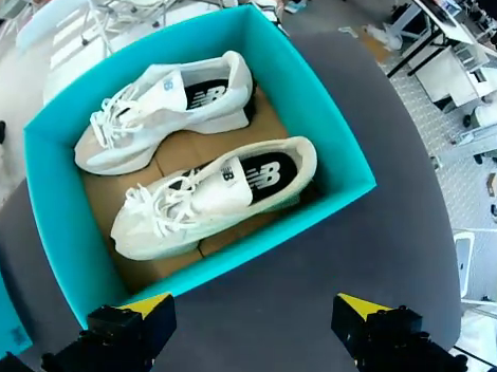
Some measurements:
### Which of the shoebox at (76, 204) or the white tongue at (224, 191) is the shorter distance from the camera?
I'd say the white tongue.

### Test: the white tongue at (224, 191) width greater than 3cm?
yes

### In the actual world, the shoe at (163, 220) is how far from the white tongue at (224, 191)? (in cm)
About 7.5cm.

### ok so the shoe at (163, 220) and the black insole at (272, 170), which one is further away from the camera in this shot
The black insole is further away.

